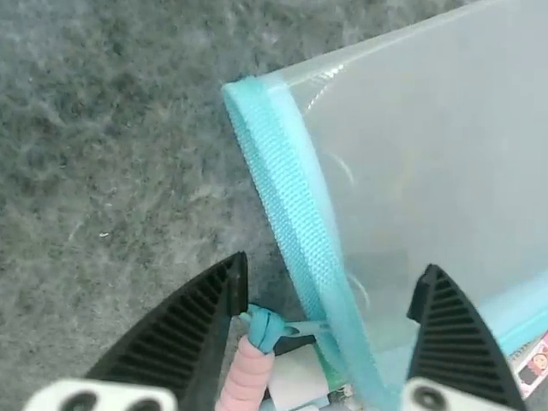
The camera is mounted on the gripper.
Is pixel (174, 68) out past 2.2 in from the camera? yes
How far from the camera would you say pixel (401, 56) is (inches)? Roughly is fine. 6 in
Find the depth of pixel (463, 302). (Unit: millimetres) 105 mm
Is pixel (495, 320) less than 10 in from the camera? yes
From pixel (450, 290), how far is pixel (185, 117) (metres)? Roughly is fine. 0.10 m
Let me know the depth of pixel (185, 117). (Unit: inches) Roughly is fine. 6 in
